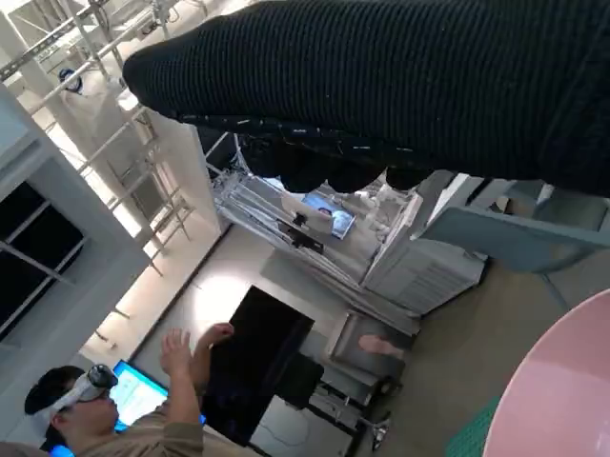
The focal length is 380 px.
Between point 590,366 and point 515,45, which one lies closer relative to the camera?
point 515,45

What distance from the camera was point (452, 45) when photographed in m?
0.067

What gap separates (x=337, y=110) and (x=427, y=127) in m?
0.018

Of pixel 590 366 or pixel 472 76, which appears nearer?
pixel 472 76

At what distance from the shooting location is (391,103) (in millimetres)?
73

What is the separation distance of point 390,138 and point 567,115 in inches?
1.16

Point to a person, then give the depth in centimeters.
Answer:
[91,419], 96.1 centimeters

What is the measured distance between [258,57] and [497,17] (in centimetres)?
4.4

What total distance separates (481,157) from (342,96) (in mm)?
29

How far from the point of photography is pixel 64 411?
0.950m

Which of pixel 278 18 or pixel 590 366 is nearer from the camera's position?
pixel 278 18

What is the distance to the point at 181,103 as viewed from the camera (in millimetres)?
89

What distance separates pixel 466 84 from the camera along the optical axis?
6.7 centimetres

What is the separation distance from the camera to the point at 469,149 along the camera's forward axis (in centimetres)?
7.2

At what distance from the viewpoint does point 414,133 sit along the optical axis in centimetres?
7.5

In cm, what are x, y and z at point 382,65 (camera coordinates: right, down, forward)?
(1.5, -3.0, 7.2)

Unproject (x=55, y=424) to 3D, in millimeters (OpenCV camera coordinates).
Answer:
(-613, 487, 943)

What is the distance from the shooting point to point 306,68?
0.249 ft
